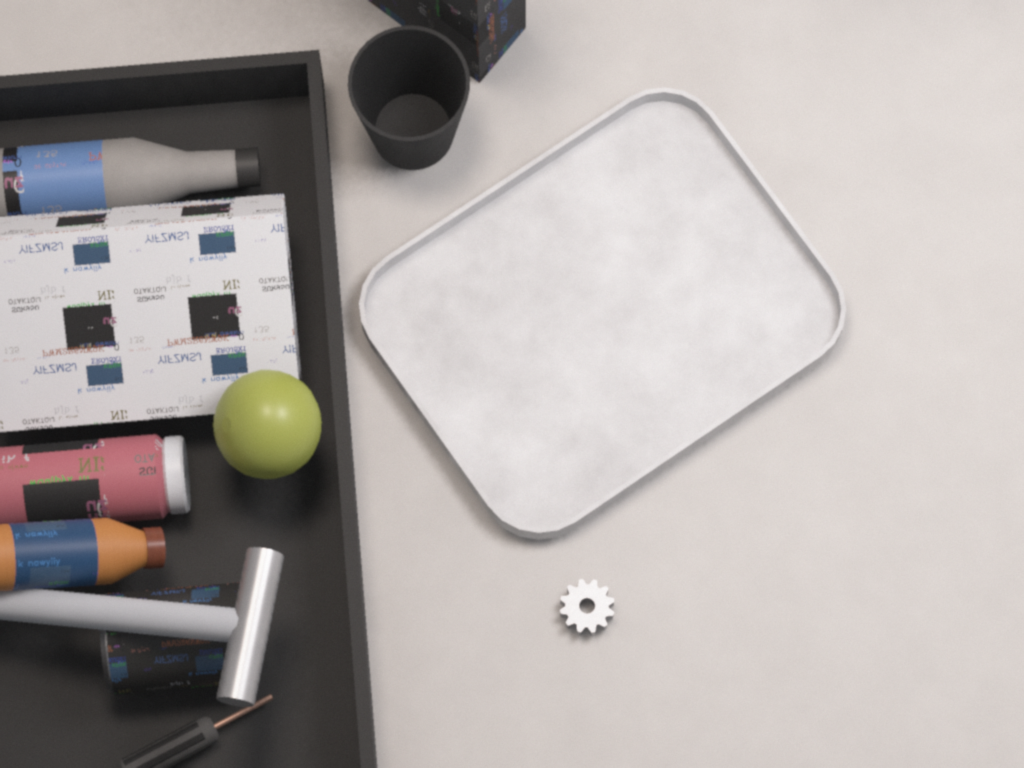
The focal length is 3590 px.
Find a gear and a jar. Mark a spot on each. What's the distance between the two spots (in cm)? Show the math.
Gear: pixel (583, 618), depth ~ 265.2 cm
Jar: pixel (95, 480), depth ~ 262.9 cm
Offset across the image ~ 37.3 cm
Depth offset = 265.2 - 262.9 = 2.3 cm
Total distance = sqrt(offset across the image**2 + depth offset**2) = sqrt(37.3**2 + 2.3**2) = 37.4 cm
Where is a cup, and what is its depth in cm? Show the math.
Position in the image: (409, 94)
Edge pixels: (382, 157), (428, 28)
Size in the image = sqrt((428 - 382)**2 + (157 - 28)**2) = 137 px
Physical size ~ 10.6 cm
Distance from the camera = focal length * physical size / size in the image = 3590 * 10.6 / 137 = 277.8 cm
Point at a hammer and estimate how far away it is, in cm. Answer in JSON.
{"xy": [175, 619], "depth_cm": 254.7}
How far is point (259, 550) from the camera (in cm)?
254.5
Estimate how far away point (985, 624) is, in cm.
266.6
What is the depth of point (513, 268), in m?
2.74
